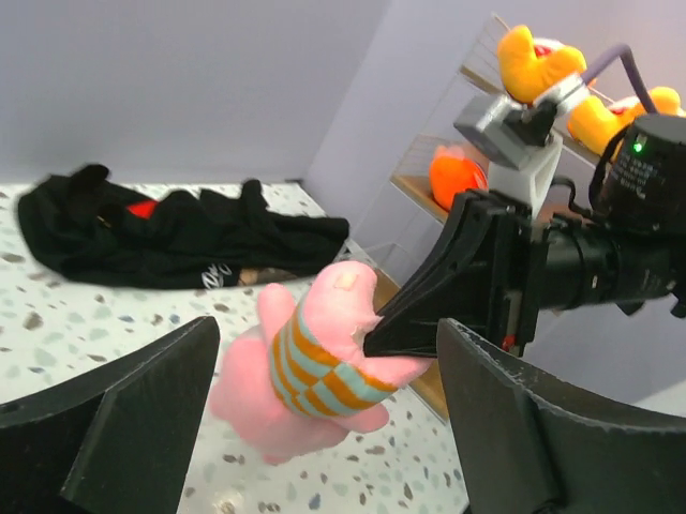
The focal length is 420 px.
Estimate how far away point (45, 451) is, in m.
0.06
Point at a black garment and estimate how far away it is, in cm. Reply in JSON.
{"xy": [196, 243], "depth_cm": 62.1}
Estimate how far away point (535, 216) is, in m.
0.24
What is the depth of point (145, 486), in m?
0.09
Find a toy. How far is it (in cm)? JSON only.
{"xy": [298, 384], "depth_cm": 25.0}
